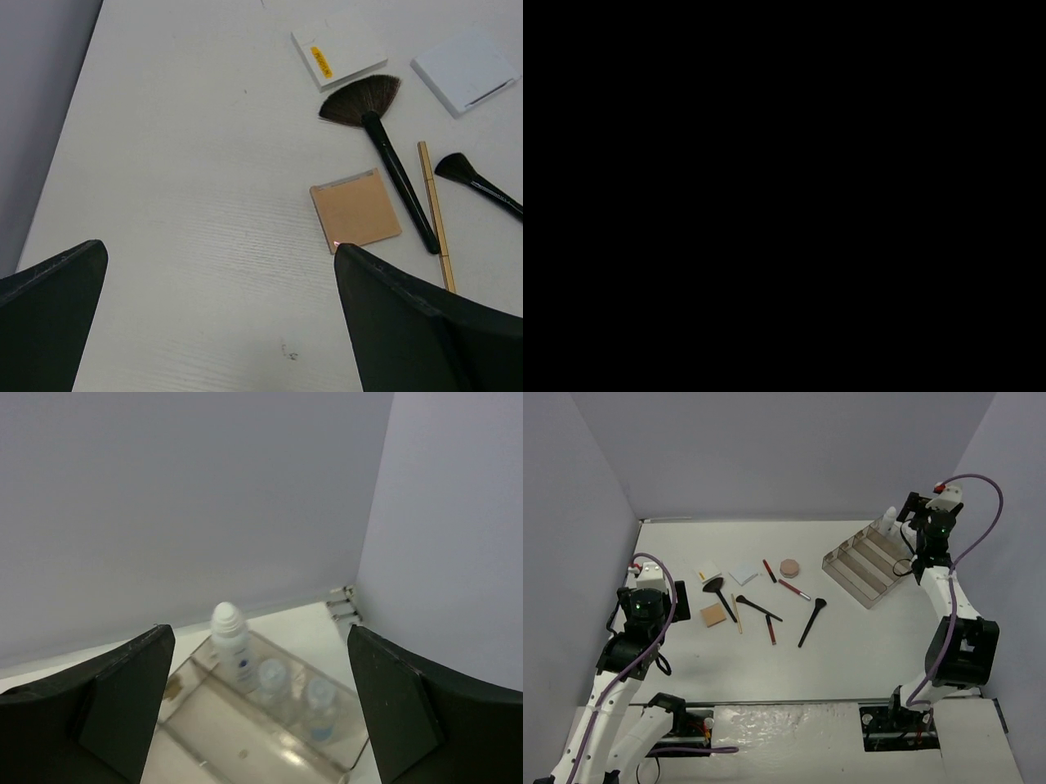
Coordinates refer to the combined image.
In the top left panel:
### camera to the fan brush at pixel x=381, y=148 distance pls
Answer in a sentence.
Seen from the camera, the fan brush at pixel x=381, y=148 lies at a depth of 385 millimetres.

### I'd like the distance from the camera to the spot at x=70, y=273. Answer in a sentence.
The z-distance from the camera to the spot at x=70, y=273 is 115 millimetres.

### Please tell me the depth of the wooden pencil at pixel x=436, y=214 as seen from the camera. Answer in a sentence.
The distance between the lens and the wooden pencil at pixel x=436, y=214 is 370 millimetres.

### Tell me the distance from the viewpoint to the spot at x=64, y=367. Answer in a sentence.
The picture puts the spot at x=64, y=367 at a depth of 110 millimetres.

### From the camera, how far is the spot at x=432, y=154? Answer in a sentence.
Relative to the camera, the spot at x=432, y=154 sits at a depth of 391 millimetres.

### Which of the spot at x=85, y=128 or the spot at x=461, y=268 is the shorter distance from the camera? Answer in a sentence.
The nearer to the camera, of the spot at x=85, y=128 and the spot at x=461, y=268, is the spot at x=461, y=268.

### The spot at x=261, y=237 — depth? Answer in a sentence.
In this image, the depth of the spot at x=261, y=237 is roughly 374 millimetres.

